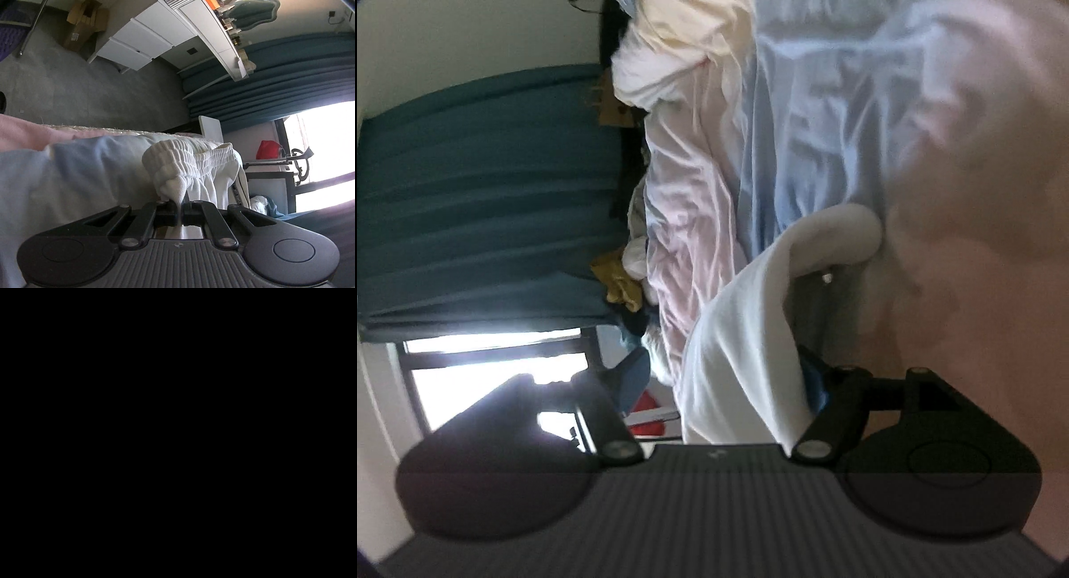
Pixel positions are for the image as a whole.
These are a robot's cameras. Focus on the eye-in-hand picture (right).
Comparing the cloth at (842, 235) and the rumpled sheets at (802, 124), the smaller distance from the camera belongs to the cloth.
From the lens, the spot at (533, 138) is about 56 inches away.
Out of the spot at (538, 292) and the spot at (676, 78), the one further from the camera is the spot at (538, 292).
